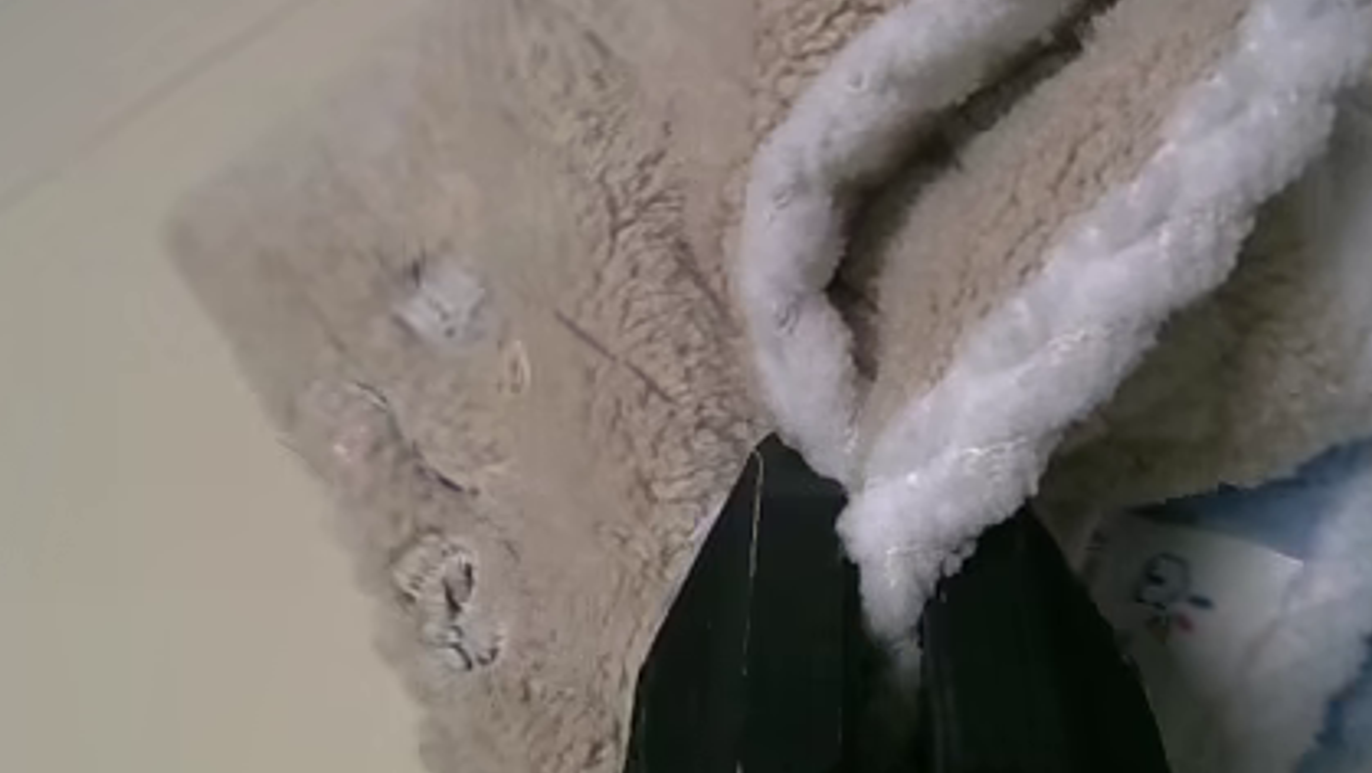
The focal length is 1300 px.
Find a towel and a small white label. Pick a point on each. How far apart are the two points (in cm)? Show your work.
Towel: at (846, 103), depth ≈ 11.5 cm
Small white label: at (1173, 584), depth ≈ 11.9 cm
Offset across the image ≈ 5.3 cm
Depth offset = 11.9 − 11.5 = 0.4 cm
Total distance = √(offset across the image² + depth offset²) = √(5.3² + 0.4²) = 5.3 cm
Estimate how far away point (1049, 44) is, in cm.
11.4
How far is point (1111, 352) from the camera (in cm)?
9.5
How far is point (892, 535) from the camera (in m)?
0.10
